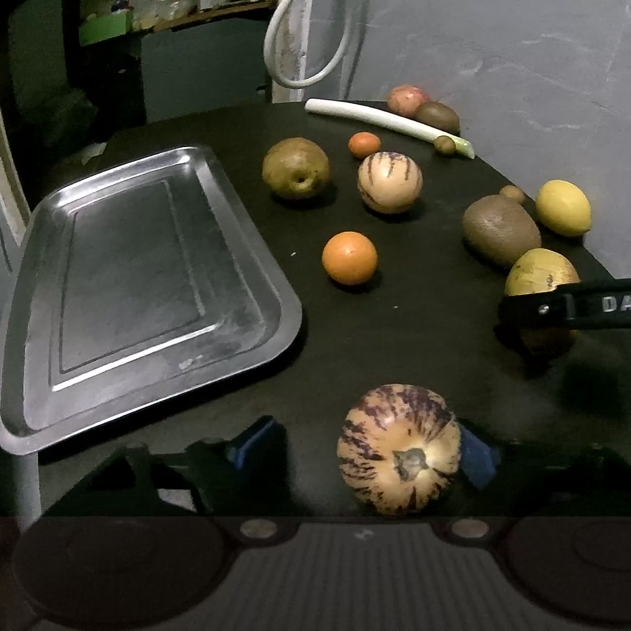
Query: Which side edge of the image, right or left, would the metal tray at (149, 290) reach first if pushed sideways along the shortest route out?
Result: left
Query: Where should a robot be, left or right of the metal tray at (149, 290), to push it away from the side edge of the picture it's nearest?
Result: left
